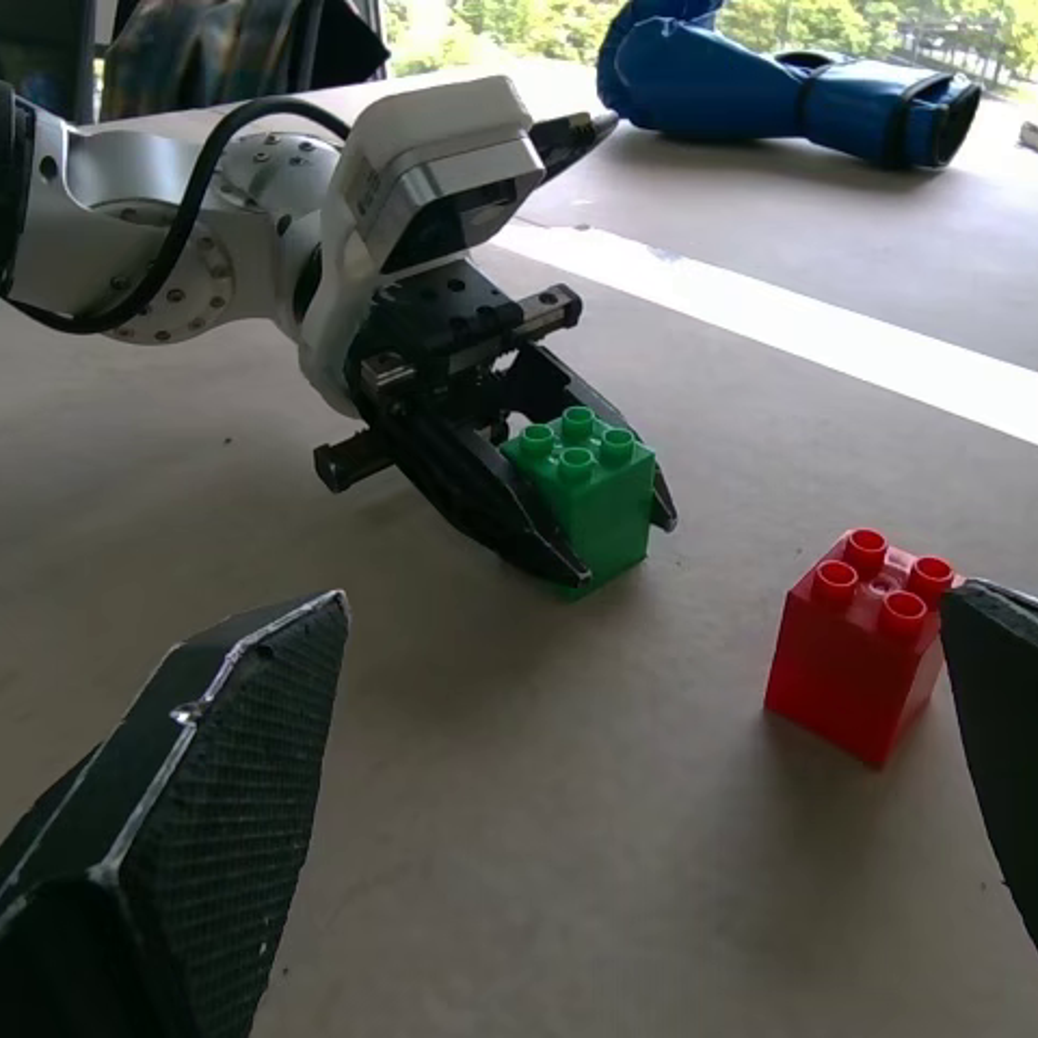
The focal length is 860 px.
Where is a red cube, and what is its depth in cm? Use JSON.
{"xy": [861, 641], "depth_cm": 18.7}
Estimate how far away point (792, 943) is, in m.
0.167
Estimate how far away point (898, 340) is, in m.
0.391
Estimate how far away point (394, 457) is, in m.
0.266
